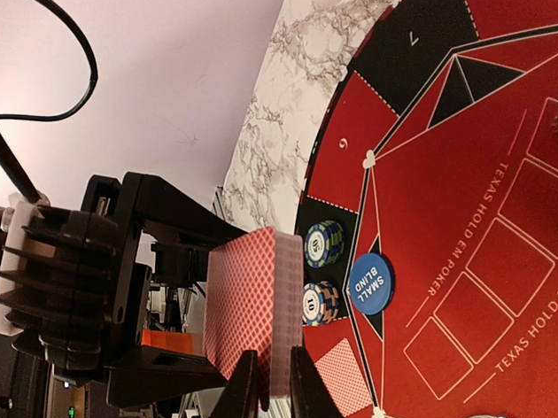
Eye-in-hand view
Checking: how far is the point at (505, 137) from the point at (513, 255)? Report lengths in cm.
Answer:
6.6
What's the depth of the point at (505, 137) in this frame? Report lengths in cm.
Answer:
13.9
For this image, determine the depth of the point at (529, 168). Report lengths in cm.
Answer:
12.5
